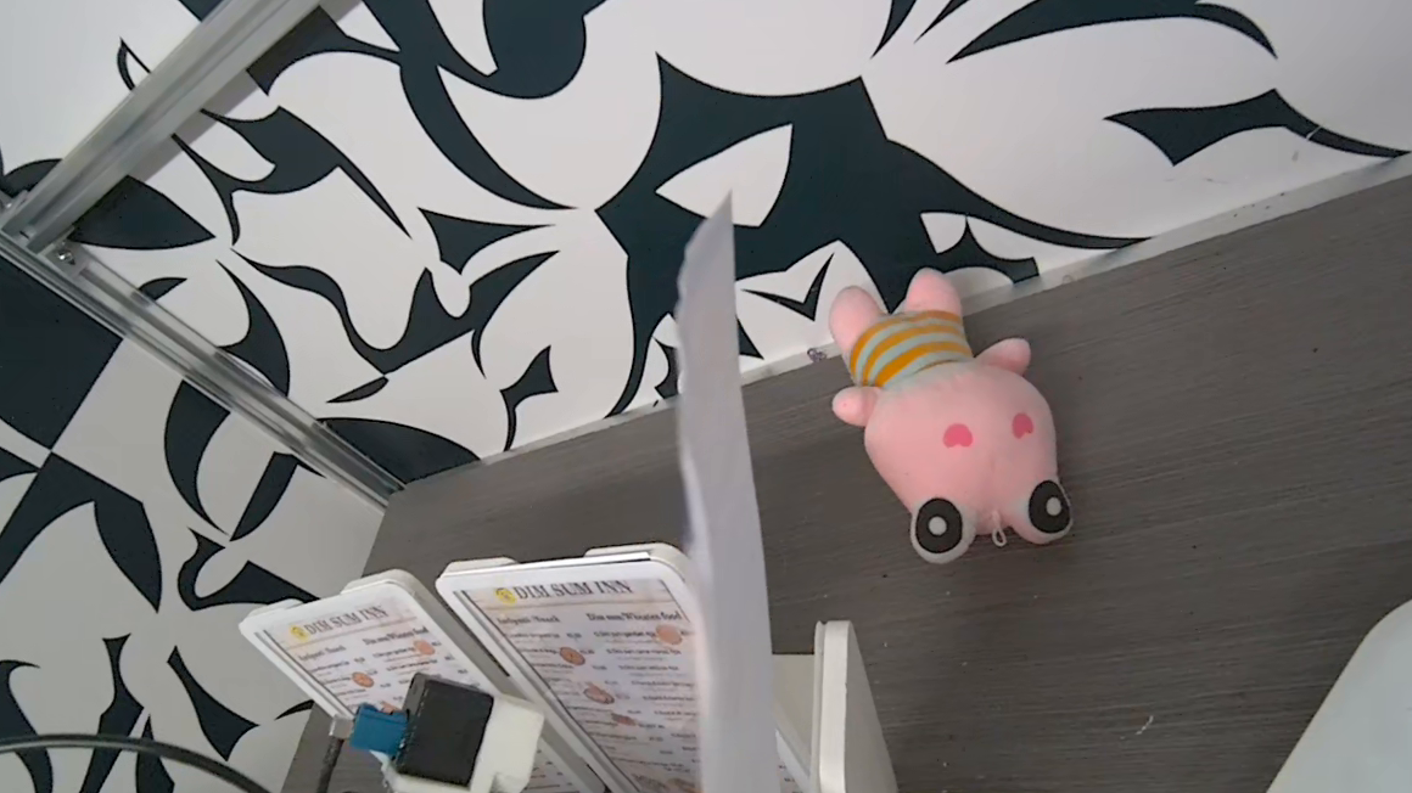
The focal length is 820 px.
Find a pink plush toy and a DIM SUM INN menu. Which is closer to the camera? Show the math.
Pink plush toy: pixel (951, 414), depth: about 47.3 cm
DIM SUM INN menu: pixel (586, 622), depth: about 41.2 cm
Comparison: 41.2 < 47.3
Answer: DIM SUM INN menu
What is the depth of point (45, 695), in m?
0.706
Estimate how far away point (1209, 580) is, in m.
0.437
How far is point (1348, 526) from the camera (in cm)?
41.5
